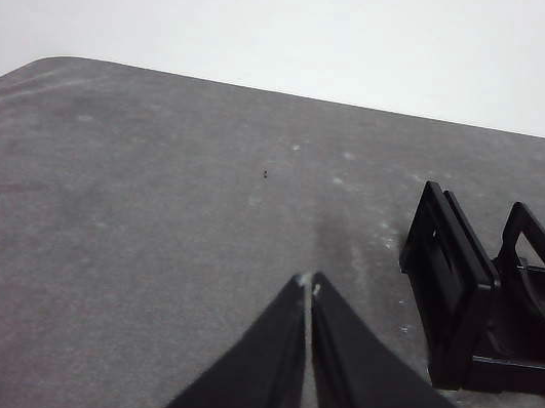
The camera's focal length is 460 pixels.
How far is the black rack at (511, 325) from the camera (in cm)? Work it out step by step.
Real size ≈ 12.3 cm
Edges: (508, 389), (527, 207)
Size in pixels = sqrt((527 - 508)^2 + (389 - 207)^2) = 183 px
Distance from the camera = focal length * real size / size in pixels = 460 * 12.3 / 183 = 30.9 cm
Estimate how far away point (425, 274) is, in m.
0.33
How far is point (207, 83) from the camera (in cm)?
69.8
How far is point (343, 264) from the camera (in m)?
0.36
